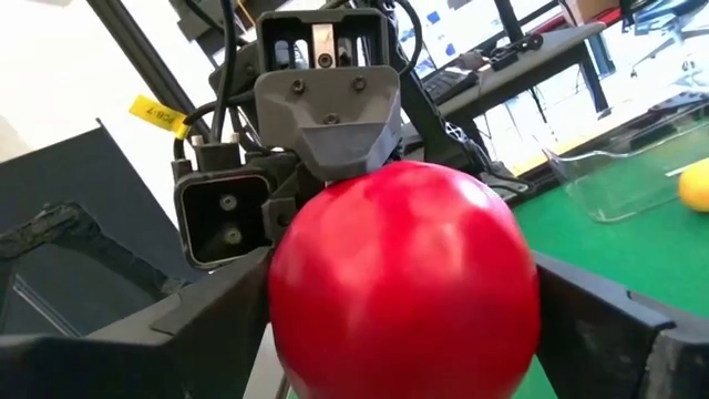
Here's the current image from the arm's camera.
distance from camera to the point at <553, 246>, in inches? Around 18.7 in.
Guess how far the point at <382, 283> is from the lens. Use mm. Around 71 mm.
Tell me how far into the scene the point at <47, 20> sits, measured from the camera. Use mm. Around 2100 mm.
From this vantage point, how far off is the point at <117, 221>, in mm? Around 1811 mm.
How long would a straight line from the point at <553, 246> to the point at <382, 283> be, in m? Around 0.477 m.
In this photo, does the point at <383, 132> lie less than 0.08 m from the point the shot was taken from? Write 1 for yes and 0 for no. 0
